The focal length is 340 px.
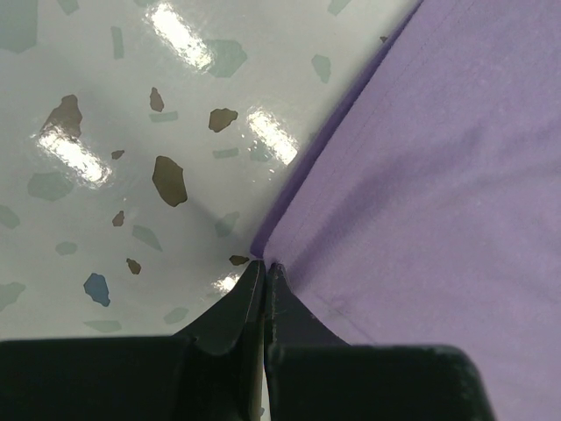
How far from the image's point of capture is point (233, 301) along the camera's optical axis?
0.097 meters

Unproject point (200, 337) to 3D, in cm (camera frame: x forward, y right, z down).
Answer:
(7.2, -1.8, 2.6)

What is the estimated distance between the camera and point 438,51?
15.5cm

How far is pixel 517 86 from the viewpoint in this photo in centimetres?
16.8

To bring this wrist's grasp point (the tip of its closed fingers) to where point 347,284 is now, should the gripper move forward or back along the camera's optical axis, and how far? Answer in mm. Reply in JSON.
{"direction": "forward", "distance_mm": 31}

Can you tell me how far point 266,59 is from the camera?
13.7 centimetres

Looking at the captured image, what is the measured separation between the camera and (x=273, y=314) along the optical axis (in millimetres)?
89

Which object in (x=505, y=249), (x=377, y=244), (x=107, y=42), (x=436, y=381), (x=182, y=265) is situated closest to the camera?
(x=436, y=381)

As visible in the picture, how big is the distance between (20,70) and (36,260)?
2.80 inches

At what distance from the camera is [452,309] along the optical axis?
8.04 inches

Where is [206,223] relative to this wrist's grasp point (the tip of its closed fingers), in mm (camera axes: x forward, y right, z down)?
(1, -27, -20)

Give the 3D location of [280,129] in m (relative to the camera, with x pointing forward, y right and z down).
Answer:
(0.146, -0.003, -0.036)

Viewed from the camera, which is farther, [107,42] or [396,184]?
[396,184]

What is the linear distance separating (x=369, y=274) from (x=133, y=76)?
0.142m

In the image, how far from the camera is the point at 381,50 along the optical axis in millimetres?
148

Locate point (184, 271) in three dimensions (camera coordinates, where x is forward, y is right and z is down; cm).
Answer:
(15.2, -4.5, 2.6)

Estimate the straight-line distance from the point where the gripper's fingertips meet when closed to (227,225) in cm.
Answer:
2.6

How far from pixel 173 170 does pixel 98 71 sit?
0.145 ft

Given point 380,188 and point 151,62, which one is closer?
point 151,62

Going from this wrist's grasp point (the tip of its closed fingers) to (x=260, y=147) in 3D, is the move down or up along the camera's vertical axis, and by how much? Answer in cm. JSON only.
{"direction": "up", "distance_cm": 5.2}

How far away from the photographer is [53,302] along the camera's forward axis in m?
0.141

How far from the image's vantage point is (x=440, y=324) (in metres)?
0.205

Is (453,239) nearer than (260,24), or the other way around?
(260,24)

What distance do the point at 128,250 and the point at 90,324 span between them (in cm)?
3.8

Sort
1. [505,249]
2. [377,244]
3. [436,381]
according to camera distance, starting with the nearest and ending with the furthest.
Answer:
[436,381]
[377,244]
[505,249]

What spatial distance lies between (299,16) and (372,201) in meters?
0.088

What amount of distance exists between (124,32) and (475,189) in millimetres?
177
